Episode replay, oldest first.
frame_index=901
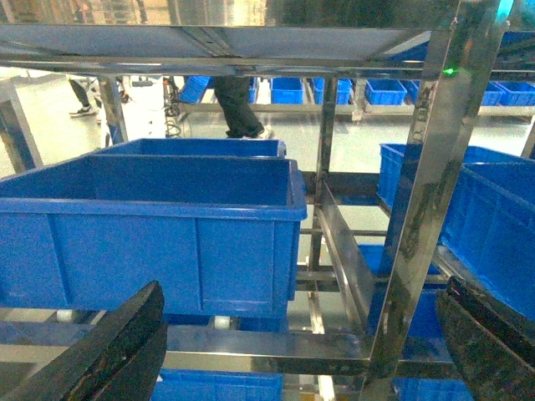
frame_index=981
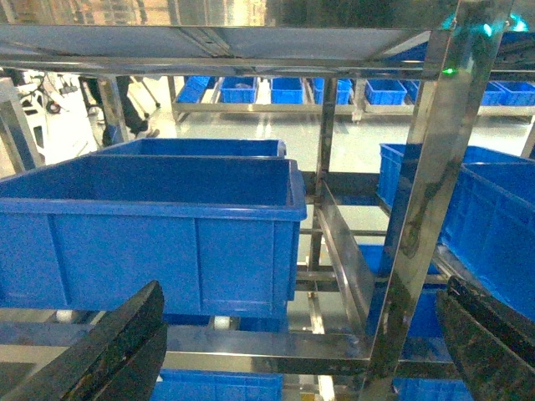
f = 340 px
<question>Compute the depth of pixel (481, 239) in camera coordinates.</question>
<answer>573 mm.</answer>
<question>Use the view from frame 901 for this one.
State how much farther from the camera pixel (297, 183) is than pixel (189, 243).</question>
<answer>94 mm.</answer>
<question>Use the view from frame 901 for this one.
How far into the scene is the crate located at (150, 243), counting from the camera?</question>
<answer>435 mm.</answer>
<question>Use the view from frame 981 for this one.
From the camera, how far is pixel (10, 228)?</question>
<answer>436 mm.</answer>
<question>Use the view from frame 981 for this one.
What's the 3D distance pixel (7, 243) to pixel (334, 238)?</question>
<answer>610 mm.</answer>
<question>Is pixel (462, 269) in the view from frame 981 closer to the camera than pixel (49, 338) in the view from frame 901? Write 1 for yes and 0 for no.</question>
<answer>0</answer>
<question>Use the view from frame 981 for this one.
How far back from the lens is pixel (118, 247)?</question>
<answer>441 mm.</answer>
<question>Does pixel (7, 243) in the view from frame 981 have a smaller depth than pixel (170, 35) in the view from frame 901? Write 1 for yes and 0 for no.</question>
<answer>0</answer>
